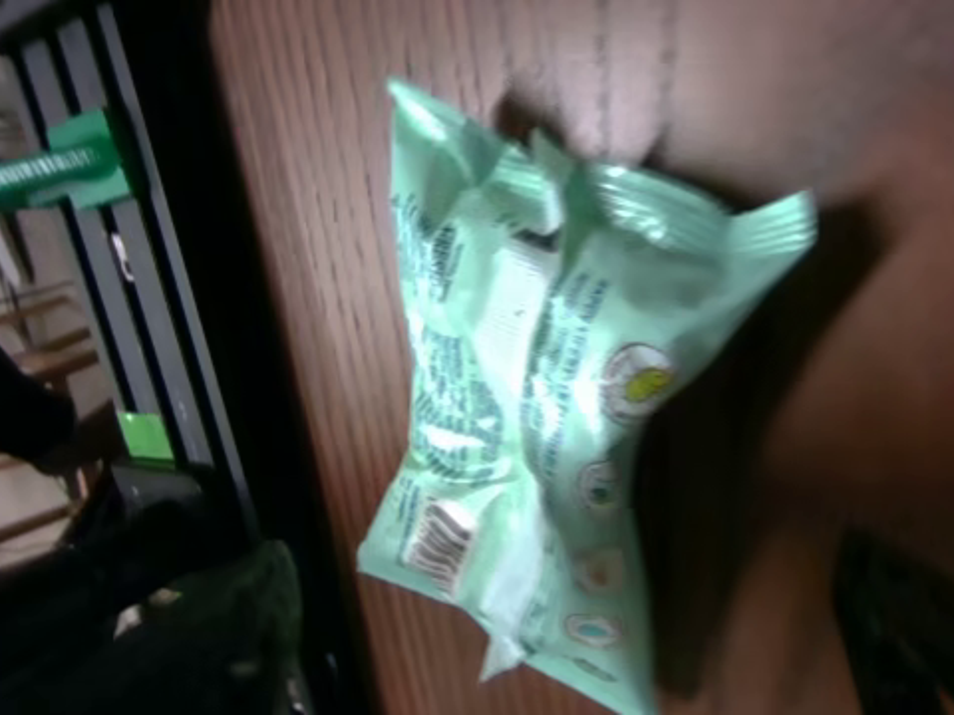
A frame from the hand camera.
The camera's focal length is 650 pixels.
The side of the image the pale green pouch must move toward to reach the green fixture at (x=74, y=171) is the left.
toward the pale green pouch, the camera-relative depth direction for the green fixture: closer
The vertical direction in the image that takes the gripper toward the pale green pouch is up.
